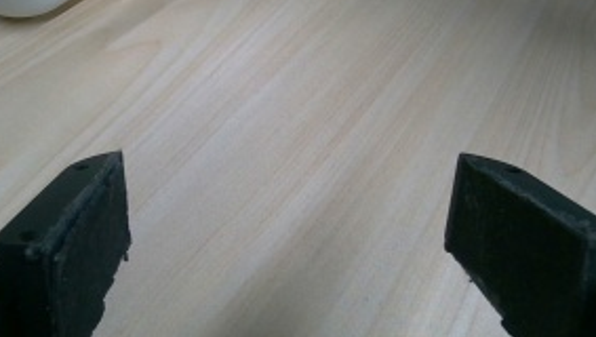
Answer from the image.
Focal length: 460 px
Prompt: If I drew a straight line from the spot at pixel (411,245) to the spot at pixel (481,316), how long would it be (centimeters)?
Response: 3.1 cm

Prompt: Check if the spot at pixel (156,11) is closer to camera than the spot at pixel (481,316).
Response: No

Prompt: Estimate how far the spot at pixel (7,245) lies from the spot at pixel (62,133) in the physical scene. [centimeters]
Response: 11.4 cm

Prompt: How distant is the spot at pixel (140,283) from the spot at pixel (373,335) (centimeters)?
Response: 7.5 cm

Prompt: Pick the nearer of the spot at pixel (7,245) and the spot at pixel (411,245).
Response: The spot at pixel (7,245)

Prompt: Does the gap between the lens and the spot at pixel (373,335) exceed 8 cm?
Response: Yes

